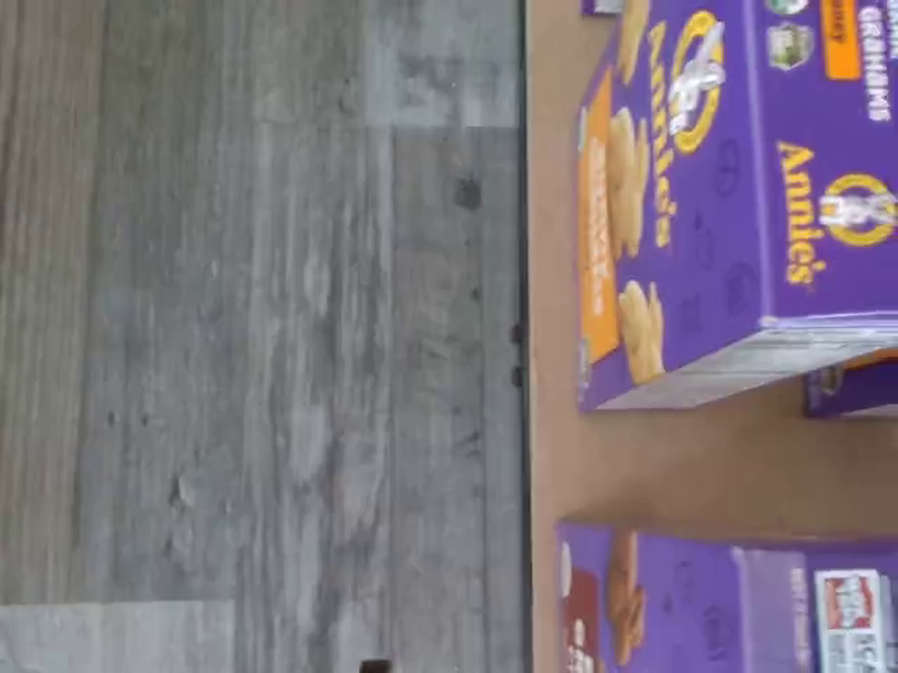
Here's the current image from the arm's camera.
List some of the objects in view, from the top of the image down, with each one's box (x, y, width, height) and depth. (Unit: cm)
purple cracker box: [575, 0, 323, 411]; 19.0 cm
purple cracker box: [805, 349, 93, 69]; 32.6 cm
purple cracker box: [557, 523, 341, 150]; 24.1 cm

